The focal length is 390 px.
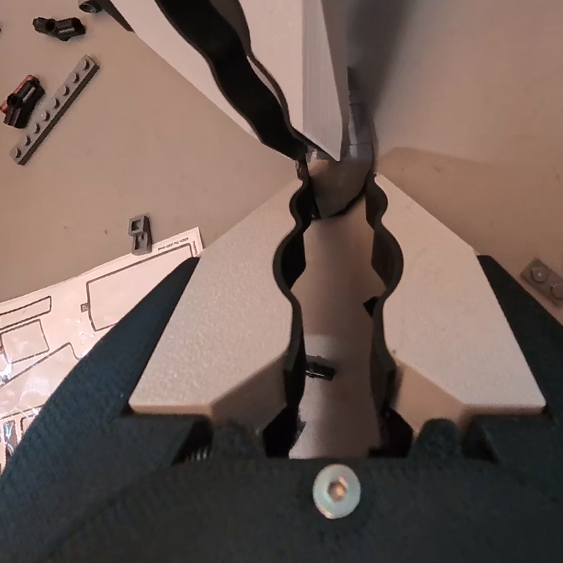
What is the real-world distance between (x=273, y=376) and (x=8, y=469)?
0.038 m

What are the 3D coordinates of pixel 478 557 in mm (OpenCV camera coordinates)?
(23, 30, 46)

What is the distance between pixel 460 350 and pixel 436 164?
91mm

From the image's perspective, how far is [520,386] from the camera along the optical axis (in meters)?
0.064

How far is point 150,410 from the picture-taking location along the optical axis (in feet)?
0.232

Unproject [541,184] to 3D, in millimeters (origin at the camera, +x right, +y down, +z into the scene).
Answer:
(93, -34, 123)

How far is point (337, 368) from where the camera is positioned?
159 mm

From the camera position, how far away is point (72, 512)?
2.39 inches

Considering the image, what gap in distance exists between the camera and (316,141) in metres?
0.122

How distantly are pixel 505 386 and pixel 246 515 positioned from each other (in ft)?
0.143

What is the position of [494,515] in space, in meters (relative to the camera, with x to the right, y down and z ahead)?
(0.026, 0.028, 0.049)

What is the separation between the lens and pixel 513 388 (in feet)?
0.208

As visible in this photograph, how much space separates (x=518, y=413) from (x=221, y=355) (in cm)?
5.1

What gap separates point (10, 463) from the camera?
0.067 metres

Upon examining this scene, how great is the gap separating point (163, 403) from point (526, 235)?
0.125 meters

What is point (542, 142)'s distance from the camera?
4.75 inches

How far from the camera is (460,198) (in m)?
0.134
